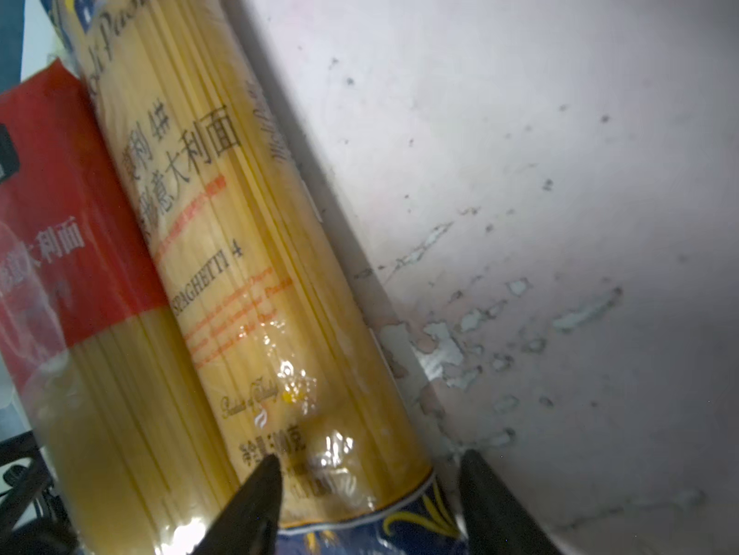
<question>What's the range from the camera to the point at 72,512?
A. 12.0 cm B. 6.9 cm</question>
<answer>A</answer>
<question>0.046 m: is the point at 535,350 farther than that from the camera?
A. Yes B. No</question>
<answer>A</answer>
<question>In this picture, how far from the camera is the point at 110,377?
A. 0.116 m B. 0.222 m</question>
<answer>A</answer>
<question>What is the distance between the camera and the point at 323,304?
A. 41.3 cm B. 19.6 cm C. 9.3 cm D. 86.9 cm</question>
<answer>C</answer>
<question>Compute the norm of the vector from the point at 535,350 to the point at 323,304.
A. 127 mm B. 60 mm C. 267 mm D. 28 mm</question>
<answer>B</answer>
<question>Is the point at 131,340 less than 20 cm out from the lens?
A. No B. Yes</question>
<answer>B</answer>
